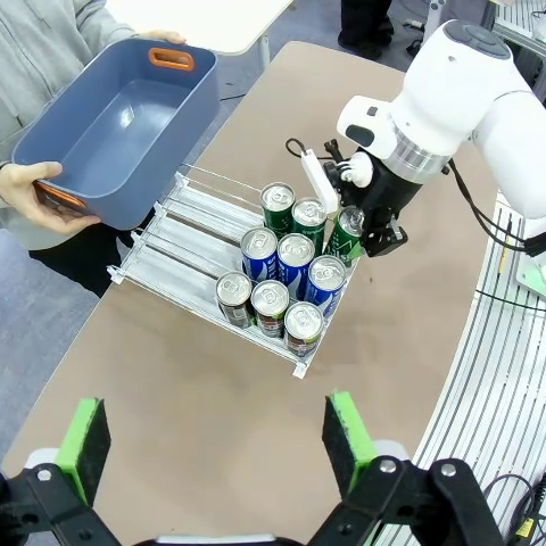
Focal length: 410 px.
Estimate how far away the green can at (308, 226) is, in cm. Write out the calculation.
Real size: about 4.7 cm
Edges: (292, 226), (324, 226)
Size in pixels = 324 - 292 = 32 px
Distance from the camera = focal length * real size / size in pixels = 410 * 4.7 / 32 = 60.2 cm
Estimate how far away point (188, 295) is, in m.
0.695
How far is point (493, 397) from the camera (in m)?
0.661
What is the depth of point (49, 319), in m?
1.714
